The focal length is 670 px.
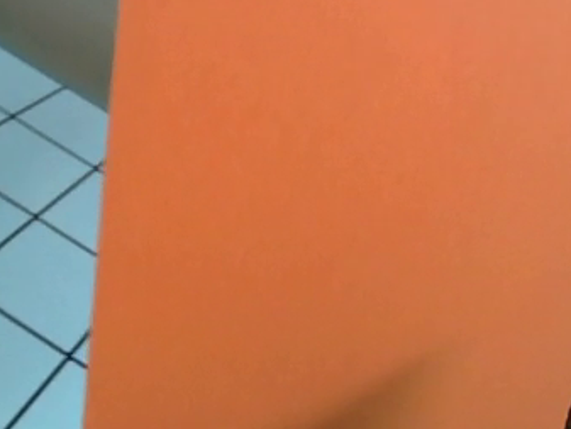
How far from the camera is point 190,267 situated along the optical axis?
0.214 feet

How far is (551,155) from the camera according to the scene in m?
0.106

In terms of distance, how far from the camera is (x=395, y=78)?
0.246 ft

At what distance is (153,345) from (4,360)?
0.430 m

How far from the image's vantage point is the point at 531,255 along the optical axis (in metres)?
0.117

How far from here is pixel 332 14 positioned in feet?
0.210

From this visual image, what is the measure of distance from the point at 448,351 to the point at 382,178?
0.042 m

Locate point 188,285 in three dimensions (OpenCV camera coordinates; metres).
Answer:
(-0.010, 0.007, 0.066)

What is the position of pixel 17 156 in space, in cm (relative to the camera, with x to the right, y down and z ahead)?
(-24.9, -5.3, 60.4)

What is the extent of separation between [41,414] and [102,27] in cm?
49.6

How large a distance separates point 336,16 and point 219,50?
1.4 cm

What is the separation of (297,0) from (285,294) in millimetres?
33

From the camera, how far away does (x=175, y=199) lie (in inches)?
2.38

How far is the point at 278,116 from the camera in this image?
0.065m

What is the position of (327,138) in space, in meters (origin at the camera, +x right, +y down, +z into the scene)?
(0.004, -0.008, 0.071)

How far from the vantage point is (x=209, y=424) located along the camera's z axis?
0.077 metres

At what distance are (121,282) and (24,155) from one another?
60.0 centimetres

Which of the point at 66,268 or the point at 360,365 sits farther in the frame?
the point at 66,268

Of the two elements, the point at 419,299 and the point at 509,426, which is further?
the point at 509,426

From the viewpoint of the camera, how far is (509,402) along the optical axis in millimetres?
137

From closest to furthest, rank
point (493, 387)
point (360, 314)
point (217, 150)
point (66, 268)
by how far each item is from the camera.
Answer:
point (217, 150) → point (360, 314) → point (493, 387) → point (66, 268)

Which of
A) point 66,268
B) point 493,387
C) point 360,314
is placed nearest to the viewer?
point 360,314

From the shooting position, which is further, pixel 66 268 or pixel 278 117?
pixel 66 268
